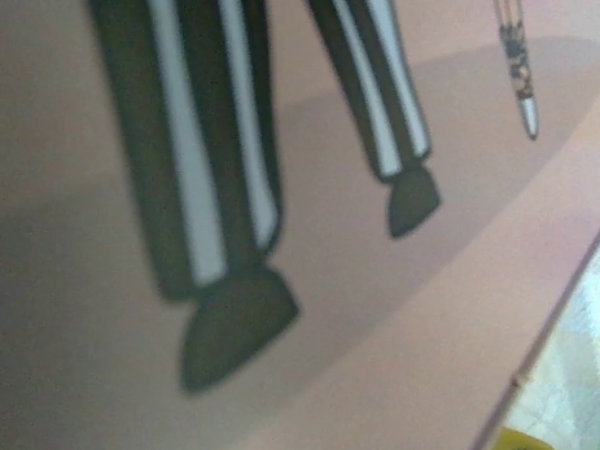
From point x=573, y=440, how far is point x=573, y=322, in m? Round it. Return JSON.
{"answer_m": 0.08}
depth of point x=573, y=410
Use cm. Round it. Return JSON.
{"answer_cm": 34}
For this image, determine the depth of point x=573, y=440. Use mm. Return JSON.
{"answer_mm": 337}
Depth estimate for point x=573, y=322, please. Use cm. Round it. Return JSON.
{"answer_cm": 35}
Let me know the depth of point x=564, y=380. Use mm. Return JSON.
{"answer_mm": 326}
